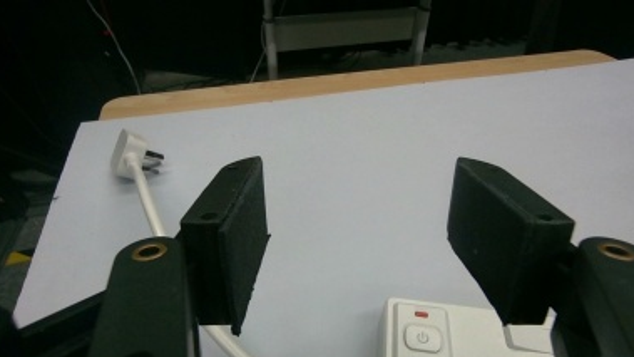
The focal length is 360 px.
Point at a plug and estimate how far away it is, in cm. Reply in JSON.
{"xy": [132, 155], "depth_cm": 30.0}
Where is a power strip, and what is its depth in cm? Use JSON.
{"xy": [452, 356], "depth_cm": 18.6}
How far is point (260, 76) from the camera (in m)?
1.966
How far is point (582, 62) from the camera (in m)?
0.605
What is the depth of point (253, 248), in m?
0.096
